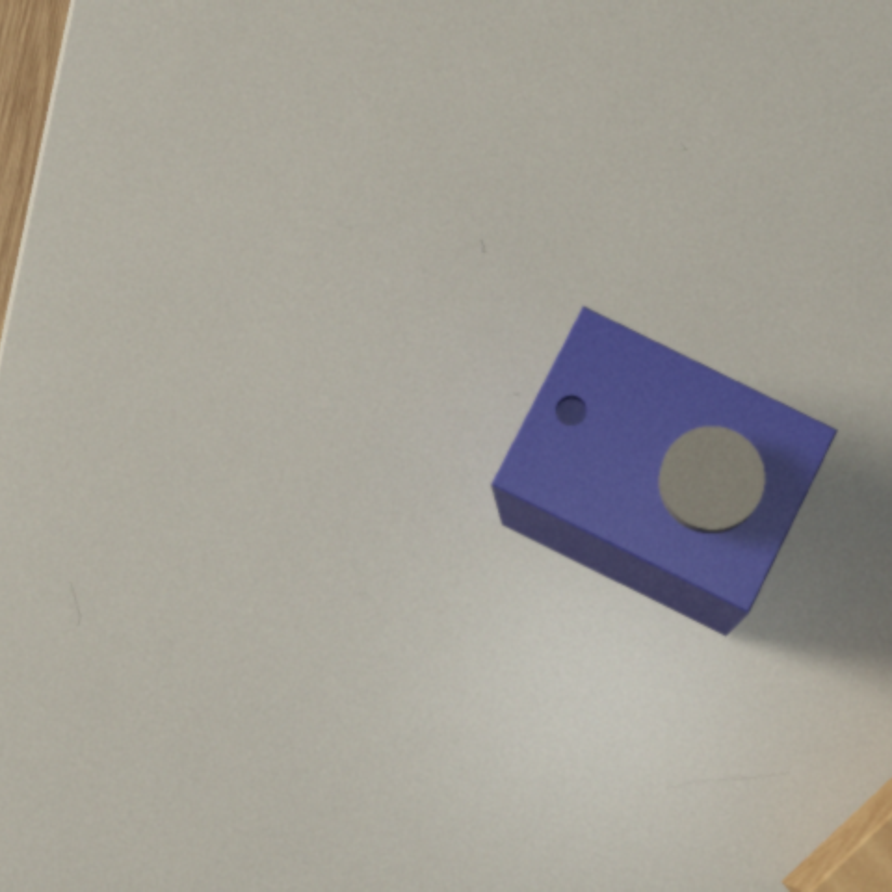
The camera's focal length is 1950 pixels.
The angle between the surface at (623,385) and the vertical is 90 deg.
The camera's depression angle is 79 deg.
